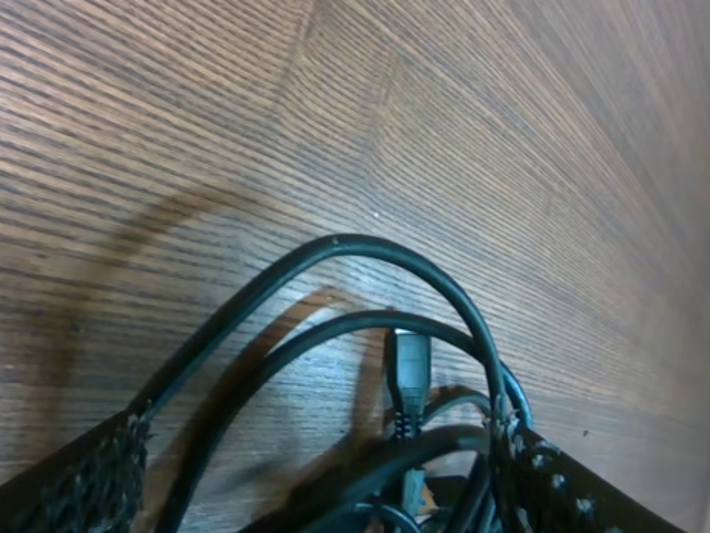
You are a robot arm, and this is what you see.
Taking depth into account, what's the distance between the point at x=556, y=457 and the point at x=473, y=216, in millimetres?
142
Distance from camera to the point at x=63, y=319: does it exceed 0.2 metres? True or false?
false
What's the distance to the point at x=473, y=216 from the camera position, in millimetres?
210
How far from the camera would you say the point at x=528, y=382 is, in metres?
0.271
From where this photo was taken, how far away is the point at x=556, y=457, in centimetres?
7.8
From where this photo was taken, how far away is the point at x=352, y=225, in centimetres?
16.1
